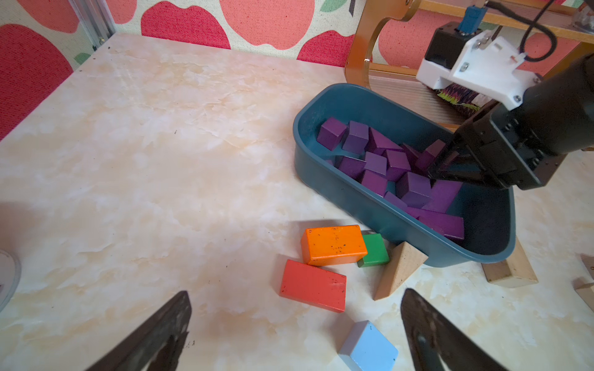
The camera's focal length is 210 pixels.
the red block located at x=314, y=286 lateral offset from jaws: right: 0.019m
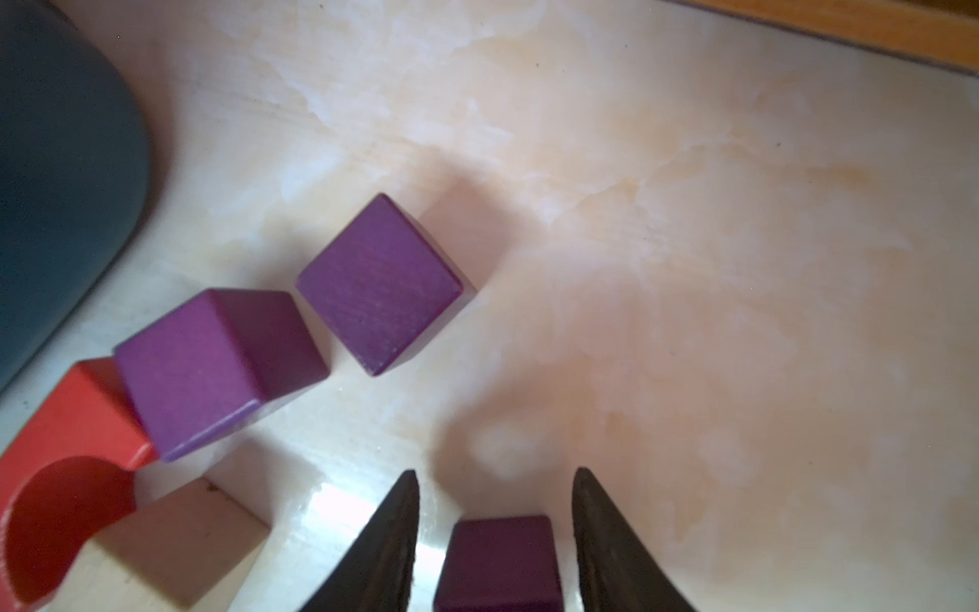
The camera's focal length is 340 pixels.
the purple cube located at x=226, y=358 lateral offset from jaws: left: 0.062m
